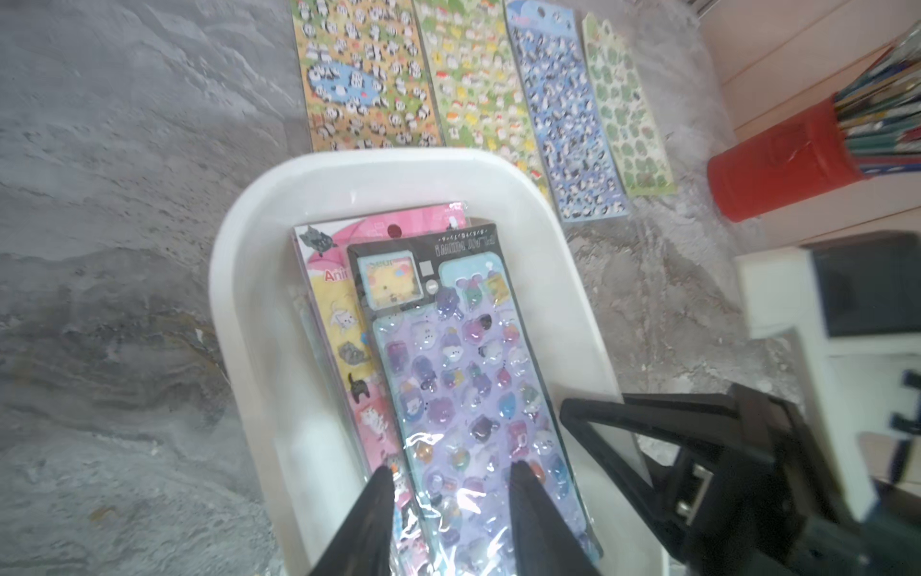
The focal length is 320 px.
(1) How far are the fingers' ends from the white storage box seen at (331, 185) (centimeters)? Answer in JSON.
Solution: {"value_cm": 11.7}
